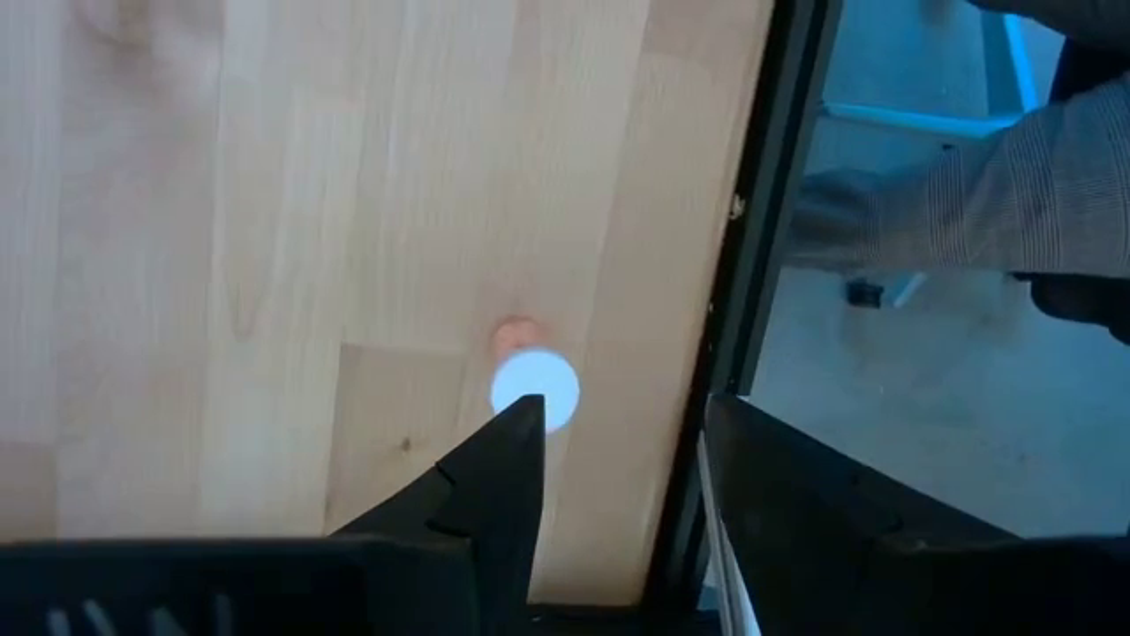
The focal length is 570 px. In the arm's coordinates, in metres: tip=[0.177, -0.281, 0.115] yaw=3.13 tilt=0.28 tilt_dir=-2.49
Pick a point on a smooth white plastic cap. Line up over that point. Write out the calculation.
Smooth white plastic cap: pixel (535, 371)
Spot straight below the gripper: (560, 354)
Offset right in the picture ~ -0.007 m
Offset up in the picture ~ -0.005 m
Picture right, in the arm's axes = (cos(yaw), sin(yaw)) = (cos(3.13), sin(3.13)) = (-1.000, 0.012)
Picture up, in the arm's axes = (-sin(yaw), cos(yaw)) = (-0.012, -1.000)
Move = offset right * picture right + offset up * picture up = -0.007 * (-1.000, 0.012) + (-0.005) * (-0.012, -1.000) = (0.007, 0.005) m
Goal = tip + move = (0.177, -0.281) + (0.007, 0.005) = (0.184, -0.276) m
Length of the move = sqrt(0.007**2 + 0.005**2) = 0.009 m
Lined up before the move (within 0.02 m)? 0.009 < 0.02, so yes
